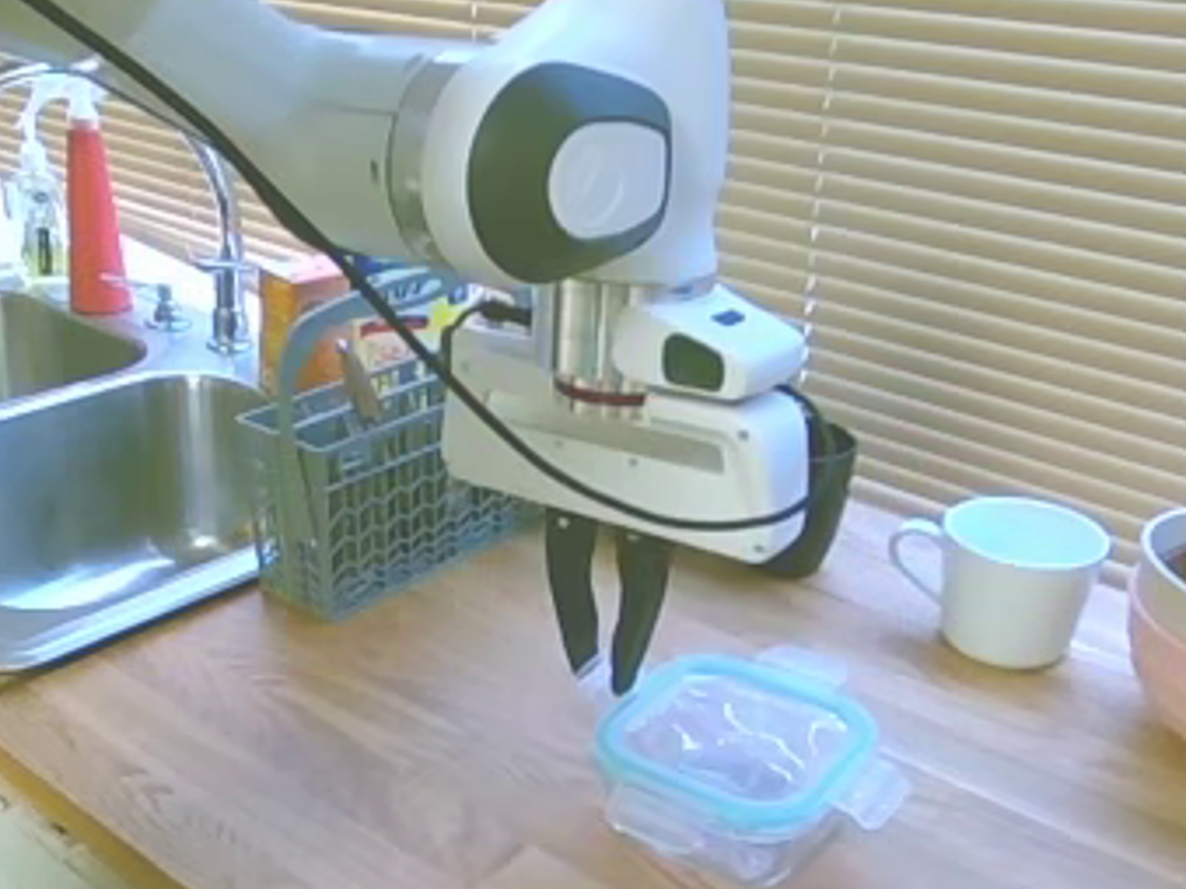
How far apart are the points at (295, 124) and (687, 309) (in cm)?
19.0
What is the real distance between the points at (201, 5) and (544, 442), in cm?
26.3
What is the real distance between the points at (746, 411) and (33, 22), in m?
0.337
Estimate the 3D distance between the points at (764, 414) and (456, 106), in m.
0.193
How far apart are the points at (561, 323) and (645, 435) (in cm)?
6.9
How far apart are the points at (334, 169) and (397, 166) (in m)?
0.041
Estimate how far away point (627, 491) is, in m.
0.672
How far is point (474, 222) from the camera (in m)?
0.530
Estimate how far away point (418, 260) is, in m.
0.584
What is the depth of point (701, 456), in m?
0.642
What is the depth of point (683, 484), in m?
0.650
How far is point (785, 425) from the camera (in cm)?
62.1
